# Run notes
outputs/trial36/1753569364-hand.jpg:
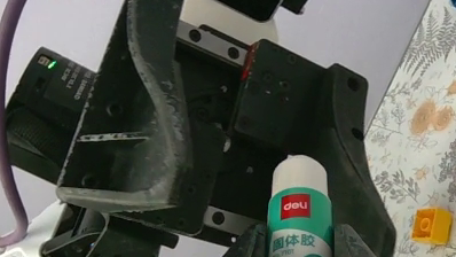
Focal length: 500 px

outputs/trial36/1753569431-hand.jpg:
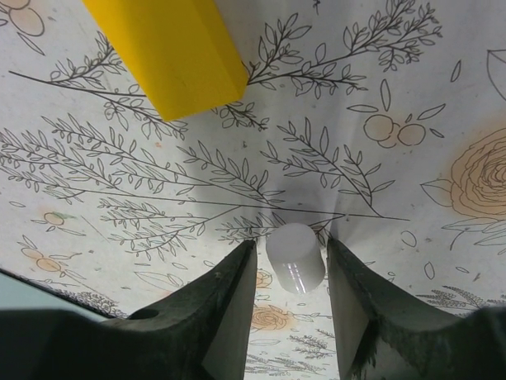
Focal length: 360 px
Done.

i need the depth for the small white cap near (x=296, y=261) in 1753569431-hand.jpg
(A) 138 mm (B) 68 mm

A

